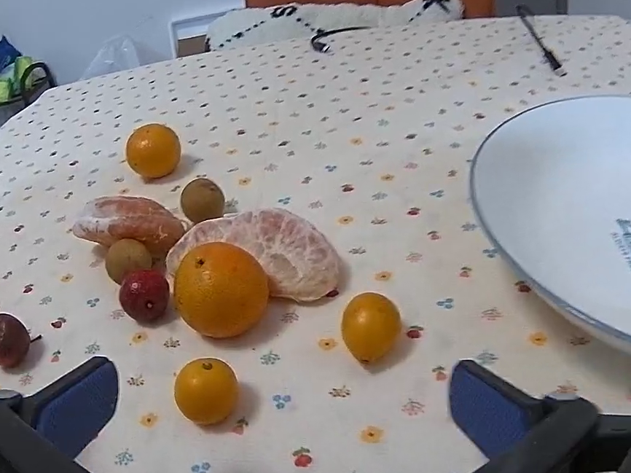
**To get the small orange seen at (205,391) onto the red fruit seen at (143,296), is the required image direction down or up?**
up

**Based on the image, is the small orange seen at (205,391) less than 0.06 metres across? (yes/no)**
Yes.

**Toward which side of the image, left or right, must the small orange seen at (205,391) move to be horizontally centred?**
right

